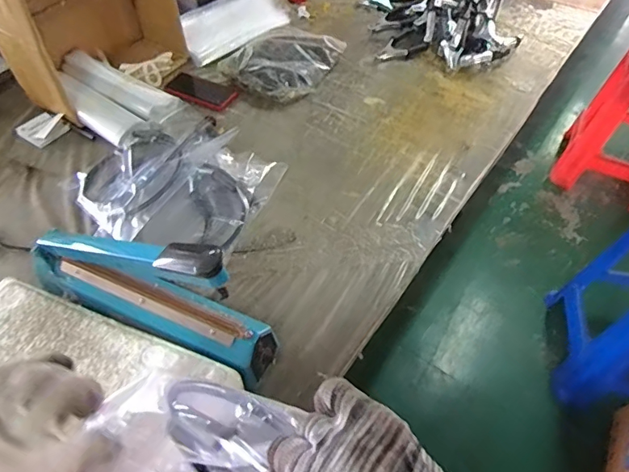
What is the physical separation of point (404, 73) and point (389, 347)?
86.5 cm

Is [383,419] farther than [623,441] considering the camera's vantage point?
No

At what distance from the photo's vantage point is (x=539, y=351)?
4.937ft

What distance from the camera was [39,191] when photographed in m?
0.879

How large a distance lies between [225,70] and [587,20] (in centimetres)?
106.7

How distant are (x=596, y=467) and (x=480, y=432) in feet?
1.026

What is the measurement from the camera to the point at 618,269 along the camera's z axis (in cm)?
139.5

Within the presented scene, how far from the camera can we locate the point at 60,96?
37.50 inches

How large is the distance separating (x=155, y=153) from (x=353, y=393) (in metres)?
0.785

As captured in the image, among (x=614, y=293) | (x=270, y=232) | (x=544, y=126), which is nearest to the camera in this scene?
(x=270, y=232)

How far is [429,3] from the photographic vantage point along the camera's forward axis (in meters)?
1.242

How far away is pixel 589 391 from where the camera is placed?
53.63 inches

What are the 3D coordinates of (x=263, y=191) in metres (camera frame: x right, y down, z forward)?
(-0.096, -0.083, 0.876)

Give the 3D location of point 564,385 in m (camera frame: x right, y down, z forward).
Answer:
(0.755, 0.451, 1.409)

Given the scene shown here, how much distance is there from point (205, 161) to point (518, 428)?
3.740 feet

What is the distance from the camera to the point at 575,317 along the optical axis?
1415mm

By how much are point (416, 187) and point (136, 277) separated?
54.3 centimetres

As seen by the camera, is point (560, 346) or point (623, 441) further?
point (560, 346)

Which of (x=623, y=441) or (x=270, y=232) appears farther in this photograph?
(x=623, y=441)

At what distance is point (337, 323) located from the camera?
2.379 ft

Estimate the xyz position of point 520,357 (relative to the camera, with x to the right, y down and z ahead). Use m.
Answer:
(0.659, 0.389, 1.489)

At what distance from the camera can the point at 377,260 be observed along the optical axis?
2.646ft

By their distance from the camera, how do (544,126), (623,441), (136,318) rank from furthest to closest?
(544,126) → (623,441) → (136,318)
